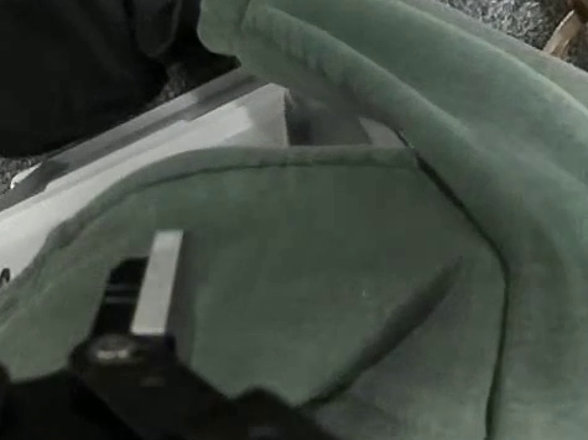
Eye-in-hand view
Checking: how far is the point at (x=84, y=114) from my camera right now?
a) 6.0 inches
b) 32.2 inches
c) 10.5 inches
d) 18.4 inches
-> b
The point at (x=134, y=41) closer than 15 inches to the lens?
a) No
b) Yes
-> a
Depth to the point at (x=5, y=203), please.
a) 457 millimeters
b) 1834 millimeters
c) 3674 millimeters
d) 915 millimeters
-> d
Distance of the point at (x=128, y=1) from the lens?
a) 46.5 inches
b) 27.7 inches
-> b
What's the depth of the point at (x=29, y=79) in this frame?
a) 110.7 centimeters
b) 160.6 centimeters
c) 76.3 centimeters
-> c
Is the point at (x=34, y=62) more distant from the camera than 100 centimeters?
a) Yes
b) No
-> b
